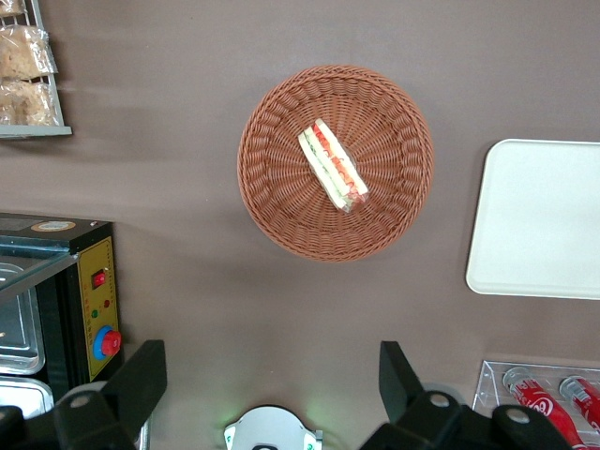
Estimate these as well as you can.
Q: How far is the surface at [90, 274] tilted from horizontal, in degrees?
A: 89 deg
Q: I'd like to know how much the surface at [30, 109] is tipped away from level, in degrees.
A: 4 deg
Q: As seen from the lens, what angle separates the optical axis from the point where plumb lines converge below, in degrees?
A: 15 deg
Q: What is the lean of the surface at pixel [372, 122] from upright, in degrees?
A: 89 deg
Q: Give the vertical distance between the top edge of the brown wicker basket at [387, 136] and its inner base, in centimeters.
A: 5 cm
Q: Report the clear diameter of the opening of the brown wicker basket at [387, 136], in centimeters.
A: 27 cm
